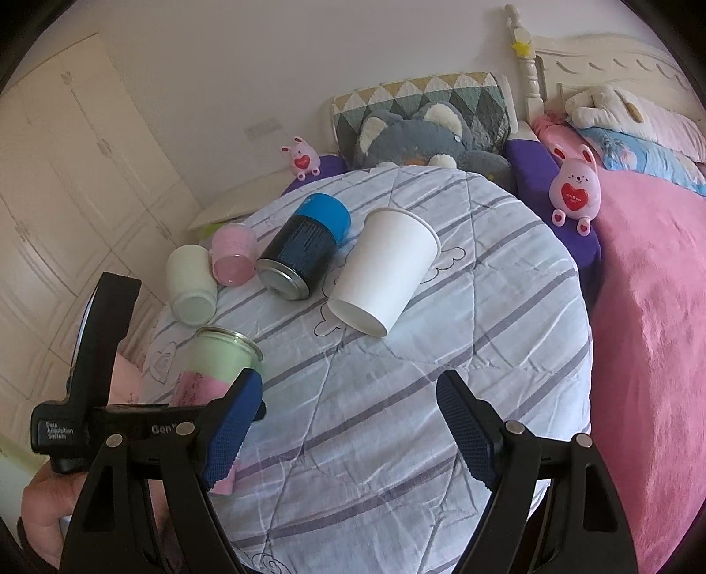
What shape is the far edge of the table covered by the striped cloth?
Rounded, like a curve
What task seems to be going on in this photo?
Picking up and arranging cups
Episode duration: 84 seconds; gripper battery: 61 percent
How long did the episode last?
The episode lasted 84 seconds.
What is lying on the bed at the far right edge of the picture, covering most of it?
It is a pink bedspread.
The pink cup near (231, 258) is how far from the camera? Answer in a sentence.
The estimated depth of the pink cup near (231, 258) from the camera is 31.7 cm.
